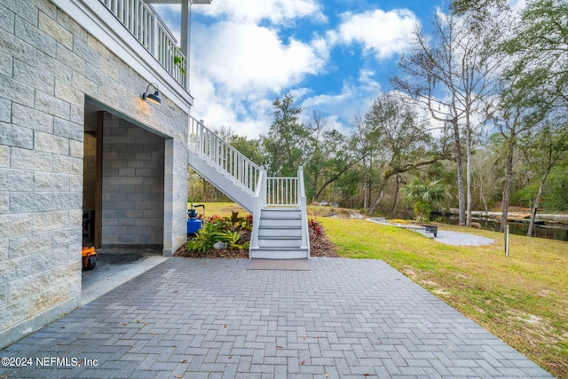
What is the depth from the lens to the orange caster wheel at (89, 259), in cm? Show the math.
Edge pixels: (89, 246), (89, 270)
Physical span parallel to the image plane ≈ 40.1 cm
Span in pixels = 270 − 246 = 24 px
Focal length ≈ 240 px
Depth = focal length × physical span / span in pixels = 240 × 40.1 / 24 = 401.0 cm
